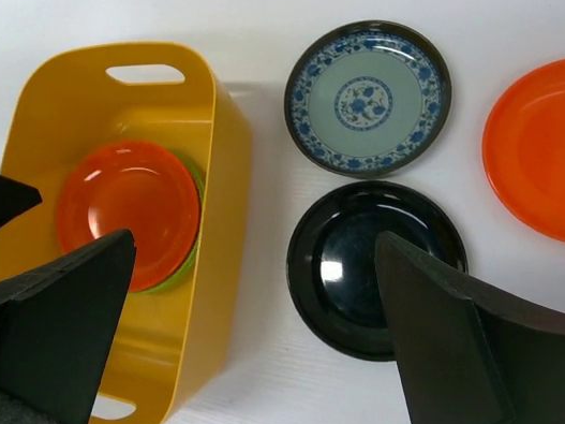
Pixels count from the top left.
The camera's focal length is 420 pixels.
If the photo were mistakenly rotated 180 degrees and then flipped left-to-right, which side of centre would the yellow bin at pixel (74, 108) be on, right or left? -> left
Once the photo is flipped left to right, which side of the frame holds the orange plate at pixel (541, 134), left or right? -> left
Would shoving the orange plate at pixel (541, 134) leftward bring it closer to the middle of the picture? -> yes
